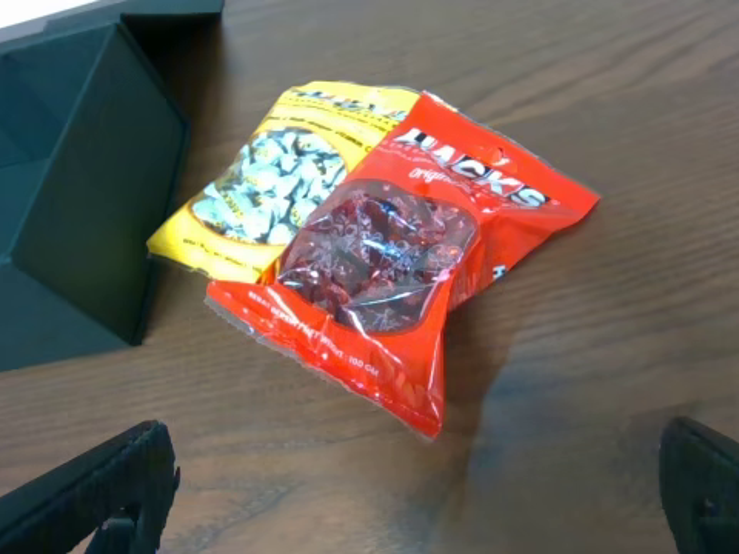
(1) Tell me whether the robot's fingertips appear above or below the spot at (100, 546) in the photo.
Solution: above
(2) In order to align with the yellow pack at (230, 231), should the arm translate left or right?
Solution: left
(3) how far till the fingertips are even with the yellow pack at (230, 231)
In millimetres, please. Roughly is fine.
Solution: 169 millimetres
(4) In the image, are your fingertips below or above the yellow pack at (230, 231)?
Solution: below
